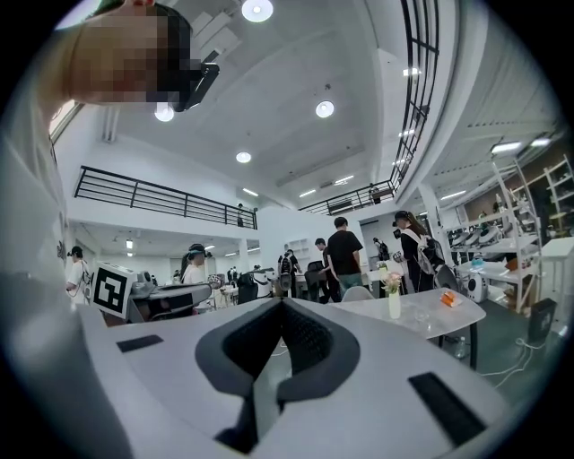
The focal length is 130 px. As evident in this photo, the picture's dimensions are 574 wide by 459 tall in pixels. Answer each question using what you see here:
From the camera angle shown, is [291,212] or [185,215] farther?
[291,212]

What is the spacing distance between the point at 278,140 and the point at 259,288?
5.60 m

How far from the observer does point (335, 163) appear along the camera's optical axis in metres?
6.61

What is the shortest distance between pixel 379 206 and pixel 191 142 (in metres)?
7.66

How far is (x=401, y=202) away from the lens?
3.94 m

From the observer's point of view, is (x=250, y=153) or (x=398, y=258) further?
(x=250, y=153)

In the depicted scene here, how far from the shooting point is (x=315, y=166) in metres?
6.72

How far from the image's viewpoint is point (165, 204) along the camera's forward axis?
3.16 metres

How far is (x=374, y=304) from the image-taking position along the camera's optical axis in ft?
3.06

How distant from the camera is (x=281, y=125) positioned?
14.010 feet

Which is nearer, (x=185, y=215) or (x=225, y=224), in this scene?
(x=185, y=215)

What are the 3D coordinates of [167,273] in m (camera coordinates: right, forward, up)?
(-6.549, 6.042, -2.342)

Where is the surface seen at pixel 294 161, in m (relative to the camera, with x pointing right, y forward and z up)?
(0.527, 6.301, 3.517)

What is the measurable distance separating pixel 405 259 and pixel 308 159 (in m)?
6.34

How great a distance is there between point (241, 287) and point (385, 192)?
621.0 centimetres

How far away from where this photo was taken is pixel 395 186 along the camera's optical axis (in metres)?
4.71

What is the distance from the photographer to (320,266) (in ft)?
7.82
